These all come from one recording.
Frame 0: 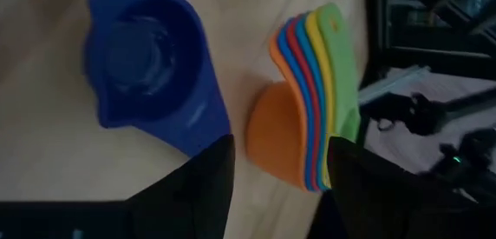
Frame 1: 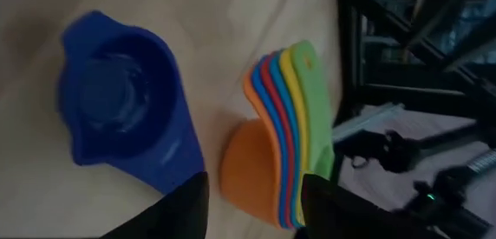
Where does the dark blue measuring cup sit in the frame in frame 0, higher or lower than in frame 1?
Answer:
Higher.
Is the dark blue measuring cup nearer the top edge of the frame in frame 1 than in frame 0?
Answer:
No.
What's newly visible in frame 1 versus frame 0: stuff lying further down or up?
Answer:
Up.
